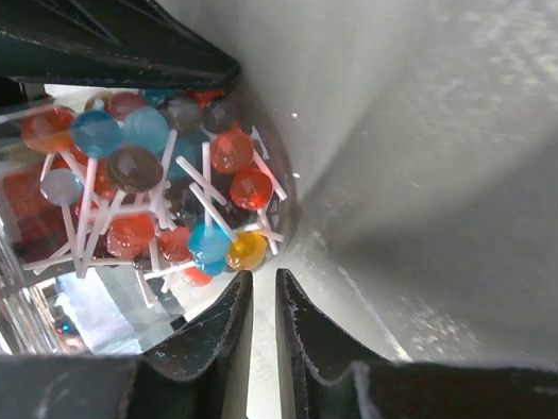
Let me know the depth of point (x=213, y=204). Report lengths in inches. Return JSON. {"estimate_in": 5}
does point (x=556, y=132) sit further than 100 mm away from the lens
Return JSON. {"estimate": false}
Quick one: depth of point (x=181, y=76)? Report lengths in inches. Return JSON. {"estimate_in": 5}
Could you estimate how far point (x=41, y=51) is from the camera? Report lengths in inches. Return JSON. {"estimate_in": 4}
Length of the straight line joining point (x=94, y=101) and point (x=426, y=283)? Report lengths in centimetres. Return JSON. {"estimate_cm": 11}
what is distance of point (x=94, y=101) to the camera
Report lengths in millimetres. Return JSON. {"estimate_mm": 128}
